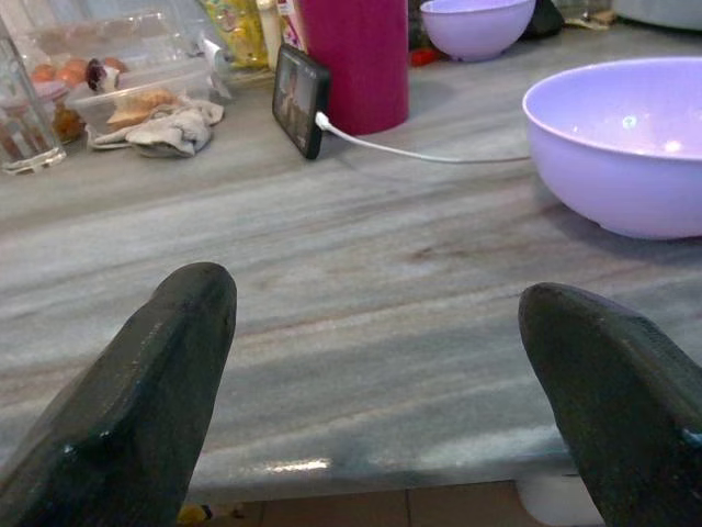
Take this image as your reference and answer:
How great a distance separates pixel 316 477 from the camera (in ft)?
0.516

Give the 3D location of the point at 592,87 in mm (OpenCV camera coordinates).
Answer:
(138, -102, 260)

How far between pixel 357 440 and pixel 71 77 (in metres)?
0.523

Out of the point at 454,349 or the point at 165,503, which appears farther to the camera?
the point at 454,349

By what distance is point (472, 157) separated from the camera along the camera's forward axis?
12.86 inches

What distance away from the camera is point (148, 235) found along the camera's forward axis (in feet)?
0.998

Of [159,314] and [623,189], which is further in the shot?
[623,189]

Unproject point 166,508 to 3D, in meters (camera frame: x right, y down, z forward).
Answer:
(-0.029, 0.037, 0.067)

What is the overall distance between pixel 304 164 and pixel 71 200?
0.200 m

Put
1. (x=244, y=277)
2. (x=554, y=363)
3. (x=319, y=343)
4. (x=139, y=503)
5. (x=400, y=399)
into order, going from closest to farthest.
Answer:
(x=139, y=503) < (x=554, y=363) < (x=400, y=399) < (x=319, y=343) < (x=244, y=277)

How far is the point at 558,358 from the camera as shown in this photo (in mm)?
87

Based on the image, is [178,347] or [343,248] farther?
[343,248]

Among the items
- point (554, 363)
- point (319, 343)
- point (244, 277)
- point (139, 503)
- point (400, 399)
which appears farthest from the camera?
point (244, 277)

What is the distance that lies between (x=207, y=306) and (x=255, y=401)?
112 mm

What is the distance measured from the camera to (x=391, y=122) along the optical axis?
1.307 ft

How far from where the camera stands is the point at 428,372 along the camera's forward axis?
182mm

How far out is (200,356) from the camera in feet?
0.256

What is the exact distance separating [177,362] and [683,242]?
0.802 ft

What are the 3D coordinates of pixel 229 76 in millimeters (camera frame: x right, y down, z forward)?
(-174, -255, 611)

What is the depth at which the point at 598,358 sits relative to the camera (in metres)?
0.074

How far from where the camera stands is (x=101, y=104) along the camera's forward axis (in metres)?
0.488

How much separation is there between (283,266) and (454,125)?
217mm

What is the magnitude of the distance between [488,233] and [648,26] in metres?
0.495
